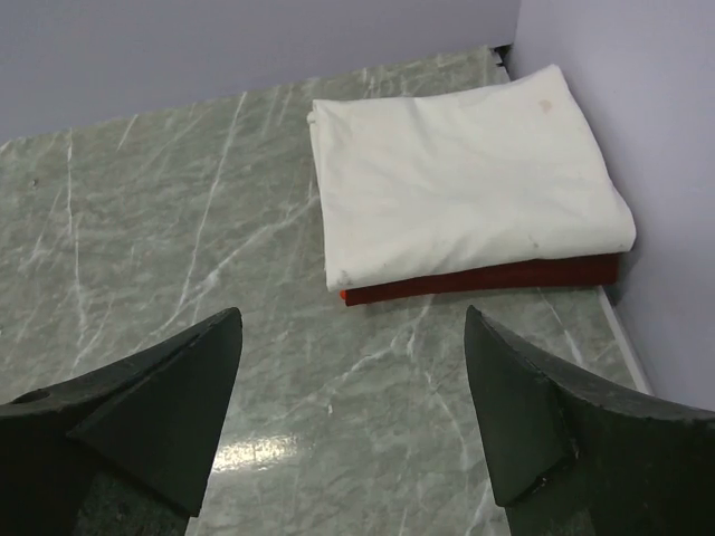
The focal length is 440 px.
Scanning sideways across the image, starting from which edge, left or right, would the folded orange-red t-shirt at (492, 278) turn up later? Answer: left
Which half, top or bottom, does the folded orange-red t-shirt at (492, 278) occupy after the frame is given a three-quarter turn clockwise? Answer: top
